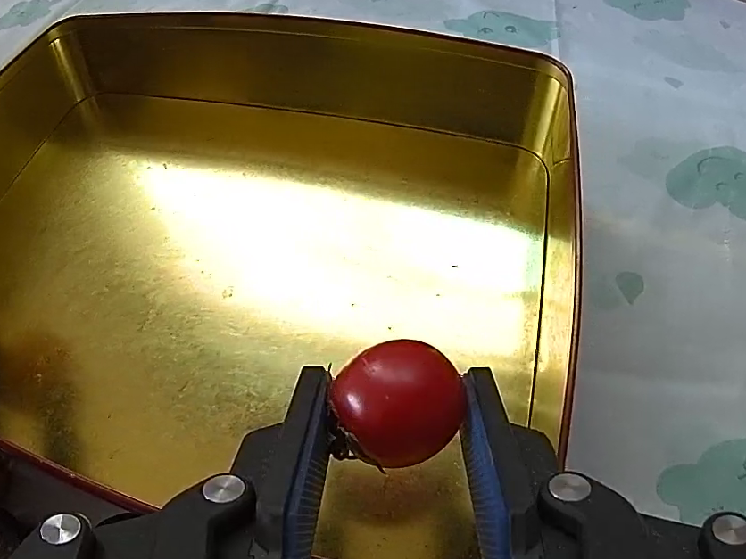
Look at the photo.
1. the red tomato @ [398, 398], width
Answer in cm.
About 2.6 cm.
2. Please report the distance between the lens and the red tomato @ [398, 398]. Answer in cm.
About 10.4 cm.
